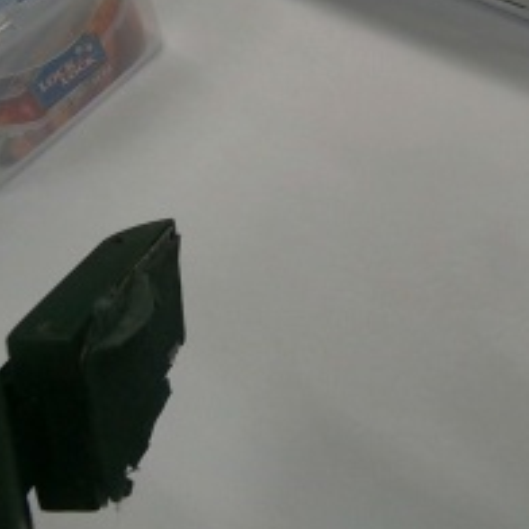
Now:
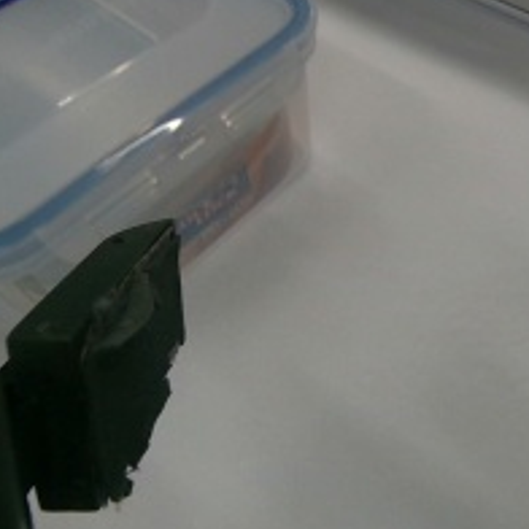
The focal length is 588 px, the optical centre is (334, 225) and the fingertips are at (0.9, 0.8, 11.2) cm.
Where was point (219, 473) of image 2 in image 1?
[206, 461]
